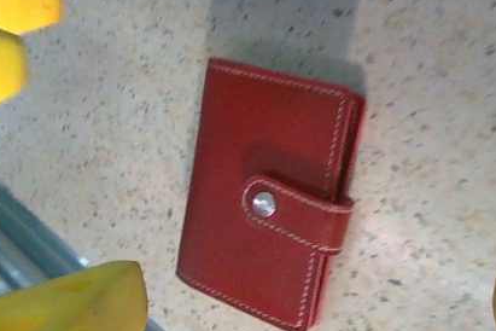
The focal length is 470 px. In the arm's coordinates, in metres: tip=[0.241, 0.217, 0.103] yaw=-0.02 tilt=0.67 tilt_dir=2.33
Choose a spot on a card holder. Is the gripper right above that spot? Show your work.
Card holder: pixel (268, 195)
Spot straight below the gripper: (444, 199)
Gap right in the image ≈ -0.064 m
Gap up in the image ≈ 0.001 m
Image right, in the arm's axes = (cos(yaw), sin(yaw)) = (cos(-0.02), sin(-0.02)) = (1.000, -0.020)
Image up, in the arm's axes = (-sin(yaw), cos(yaw)) = (0.020, 1.000)
Move = gap right × image right + gap up × image up = -0.064 × (1.000, -0.020) + 0.001 × (0.020, 1.000) = (-0.064, 0.002) m
Goal = tip + move = (0.241, 0.217) + (-0.064, 0.002) = (0.177, 0.219) m
Distance to move = √((-0.064)² + 0.002²) = 0.064 m
Lined up (within 0.02 m)? 0.064 ≥ 0.02, so no
